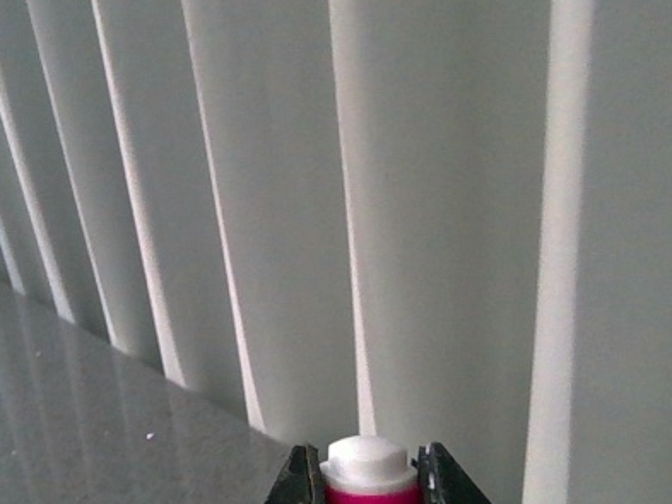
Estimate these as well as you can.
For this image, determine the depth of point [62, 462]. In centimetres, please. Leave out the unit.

59.9

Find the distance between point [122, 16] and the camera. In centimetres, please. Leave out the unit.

58.7

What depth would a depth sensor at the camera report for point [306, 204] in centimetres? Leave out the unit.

53.7

